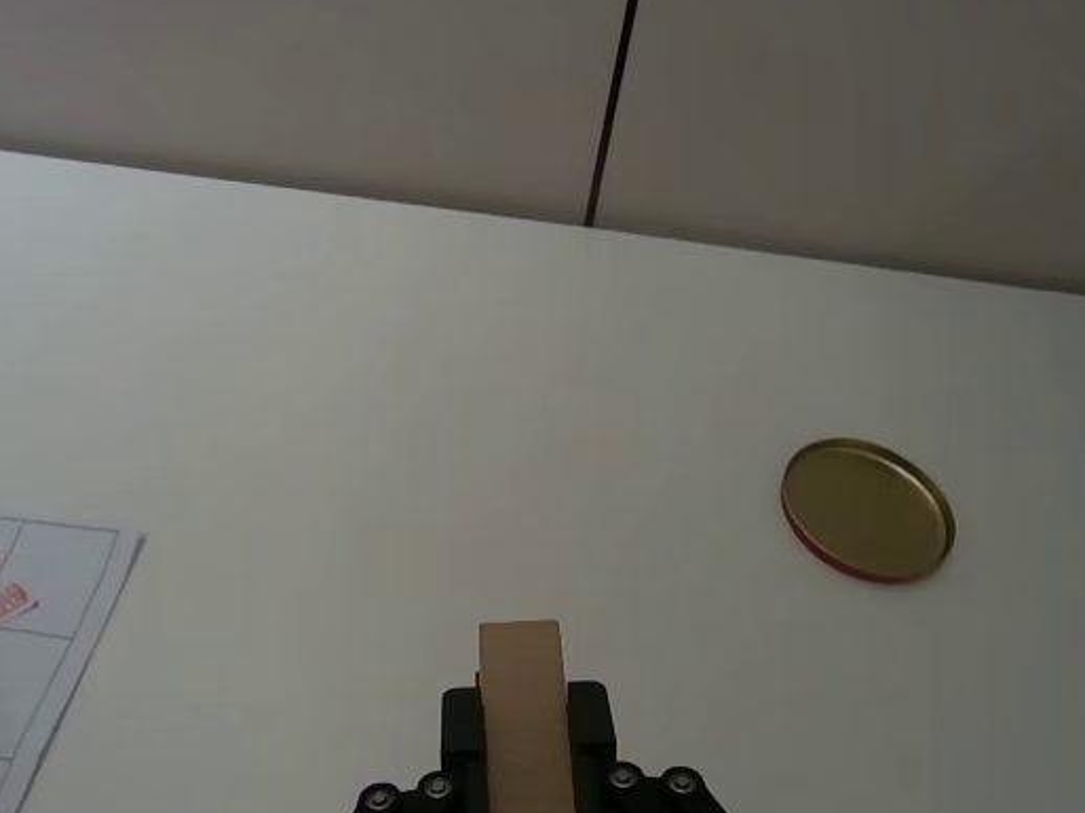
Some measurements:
Query: In the real world, how wide is the gold-brown disc?
Result: Around 6.2 centimetres
Query: I want to know how far the stamp is from the camera.
Result: Around 15.8 centimetres
Query: In three-dimensional space, how far apart are the stamp near (x=524, y=738) and the gold-brown disc near (x=864, y=512)?
Result: Around 19.1 centimetres
